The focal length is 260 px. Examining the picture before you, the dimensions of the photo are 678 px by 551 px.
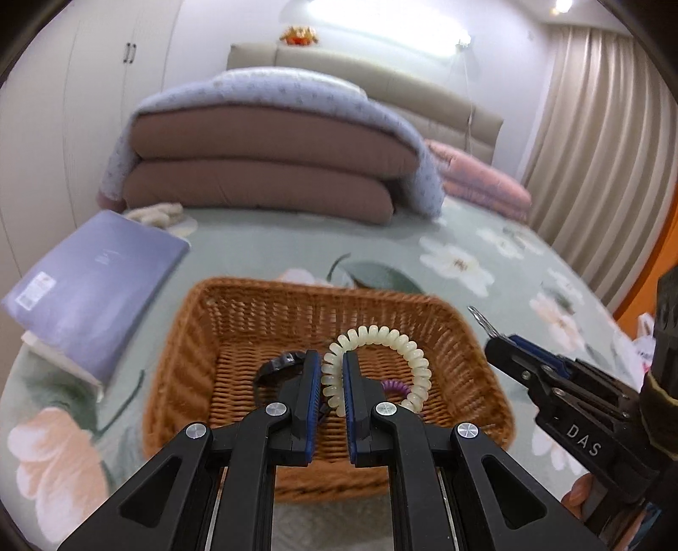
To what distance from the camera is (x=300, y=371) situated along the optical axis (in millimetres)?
197

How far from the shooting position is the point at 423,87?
1.17 metres

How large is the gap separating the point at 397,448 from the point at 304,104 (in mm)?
527

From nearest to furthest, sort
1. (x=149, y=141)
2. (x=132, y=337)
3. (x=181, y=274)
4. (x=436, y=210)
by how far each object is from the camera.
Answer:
(x=132, y=337) < (x=181, y=274) < (x=149, y=141) < (x=436, y=210)

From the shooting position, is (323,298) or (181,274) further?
(181,274)

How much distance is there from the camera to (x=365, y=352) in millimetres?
270

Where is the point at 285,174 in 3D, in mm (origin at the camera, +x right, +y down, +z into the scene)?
(-93, -224, 469)

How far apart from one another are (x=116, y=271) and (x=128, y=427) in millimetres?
191

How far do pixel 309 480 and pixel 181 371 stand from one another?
11.9cm

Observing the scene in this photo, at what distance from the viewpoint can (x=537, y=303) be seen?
483mm

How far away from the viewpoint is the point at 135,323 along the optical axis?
0.23 metres

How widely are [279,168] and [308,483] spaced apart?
498mm

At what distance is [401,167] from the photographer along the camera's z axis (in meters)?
0.52

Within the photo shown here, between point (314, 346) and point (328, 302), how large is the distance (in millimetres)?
48

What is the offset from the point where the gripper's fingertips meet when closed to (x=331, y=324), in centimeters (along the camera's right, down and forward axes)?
(-0.2, 0.0, 13.4)

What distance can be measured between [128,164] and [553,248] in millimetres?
2223

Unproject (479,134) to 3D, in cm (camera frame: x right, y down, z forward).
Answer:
(101.4, -108.1, 137.3)

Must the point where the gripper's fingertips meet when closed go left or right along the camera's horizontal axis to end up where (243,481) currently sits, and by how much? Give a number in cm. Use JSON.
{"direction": "left", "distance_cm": 2.1}

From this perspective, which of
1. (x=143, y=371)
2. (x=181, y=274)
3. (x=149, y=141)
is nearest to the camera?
(x=143, y=371)

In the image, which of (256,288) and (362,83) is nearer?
(256,288)

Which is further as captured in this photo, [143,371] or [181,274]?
[181,274]

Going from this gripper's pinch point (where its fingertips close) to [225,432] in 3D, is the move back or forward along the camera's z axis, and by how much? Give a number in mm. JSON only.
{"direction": "back", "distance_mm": 62}

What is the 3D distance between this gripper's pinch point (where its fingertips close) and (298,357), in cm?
6.5

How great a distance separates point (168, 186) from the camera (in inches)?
16.19

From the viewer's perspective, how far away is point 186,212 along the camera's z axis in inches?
17.61

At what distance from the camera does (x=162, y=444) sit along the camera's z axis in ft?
0.37

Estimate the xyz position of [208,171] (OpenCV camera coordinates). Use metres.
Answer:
(-0.240, -0.229, 0.425)
